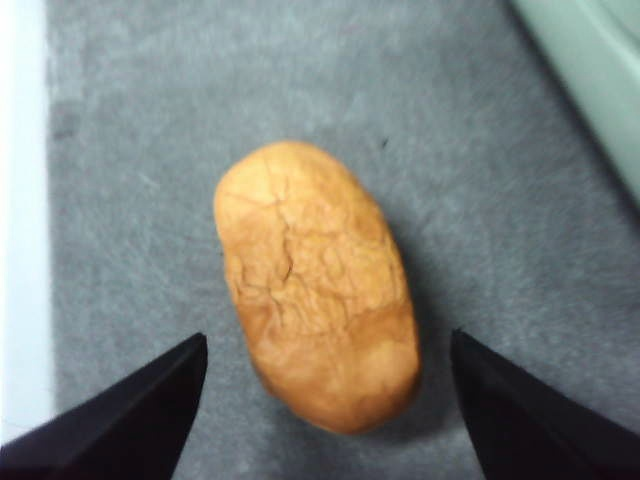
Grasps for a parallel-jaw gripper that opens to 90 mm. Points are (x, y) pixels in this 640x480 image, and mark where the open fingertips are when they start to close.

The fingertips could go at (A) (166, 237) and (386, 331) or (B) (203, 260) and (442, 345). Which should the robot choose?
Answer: B

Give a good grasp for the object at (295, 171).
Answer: [[219, 328], [424, 261]]

